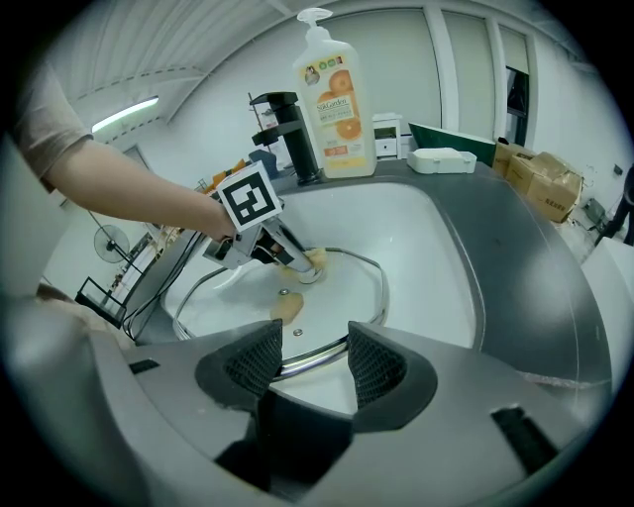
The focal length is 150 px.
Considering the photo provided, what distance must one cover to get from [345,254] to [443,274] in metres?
0.209

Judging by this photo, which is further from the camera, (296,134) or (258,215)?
(296,134)

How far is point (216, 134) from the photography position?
2.389 metres

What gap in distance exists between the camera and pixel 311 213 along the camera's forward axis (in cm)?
31.9

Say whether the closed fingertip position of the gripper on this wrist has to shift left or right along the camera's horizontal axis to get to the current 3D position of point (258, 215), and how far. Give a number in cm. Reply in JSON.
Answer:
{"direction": "left", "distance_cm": 6.7}

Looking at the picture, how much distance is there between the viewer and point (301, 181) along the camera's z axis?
313 mm

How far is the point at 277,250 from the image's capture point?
0.756 ft

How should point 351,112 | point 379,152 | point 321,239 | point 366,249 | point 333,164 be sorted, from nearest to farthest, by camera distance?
point 351,112 → point 333,164 → point 366,249 → point 321,239 → point 379,152

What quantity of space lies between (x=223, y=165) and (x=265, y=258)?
154.79 inches

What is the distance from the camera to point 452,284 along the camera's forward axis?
11.2 cm

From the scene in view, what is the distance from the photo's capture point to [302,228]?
0.346 meters

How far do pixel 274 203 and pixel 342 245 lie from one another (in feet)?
0.636

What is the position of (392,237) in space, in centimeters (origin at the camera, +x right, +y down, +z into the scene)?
(13.6, -2.3, 25.0)

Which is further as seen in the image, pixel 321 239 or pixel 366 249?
pixel 321 239

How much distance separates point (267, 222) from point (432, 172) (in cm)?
28.2

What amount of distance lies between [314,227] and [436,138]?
220.8 centimetres

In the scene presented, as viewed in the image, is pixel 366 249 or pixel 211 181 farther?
pixel 211 181

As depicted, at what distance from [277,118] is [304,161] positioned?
101mm

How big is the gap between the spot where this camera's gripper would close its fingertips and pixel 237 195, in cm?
16.2

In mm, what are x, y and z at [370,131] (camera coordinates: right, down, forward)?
(90, -197, 201)

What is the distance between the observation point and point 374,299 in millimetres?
226

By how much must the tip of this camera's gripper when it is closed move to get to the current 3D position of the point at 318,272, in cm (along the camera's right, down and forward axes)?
(1.1, -0.6, 19.9)

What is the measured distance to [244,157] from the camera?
8.882 ft

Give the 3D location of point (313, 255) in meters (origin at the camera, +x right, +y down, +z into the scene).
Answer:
(-0.005, 0.011, 0.276)

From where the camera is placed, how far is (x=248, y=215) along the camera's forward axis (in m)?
0.177

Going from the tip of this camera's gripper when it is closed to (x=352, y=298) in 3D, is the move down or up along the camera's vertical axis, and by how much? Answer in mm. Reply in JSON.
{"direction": "down", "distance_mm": 30}

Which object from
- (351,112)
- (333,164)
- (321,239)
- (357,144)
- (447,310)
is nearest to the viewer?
(447,310)
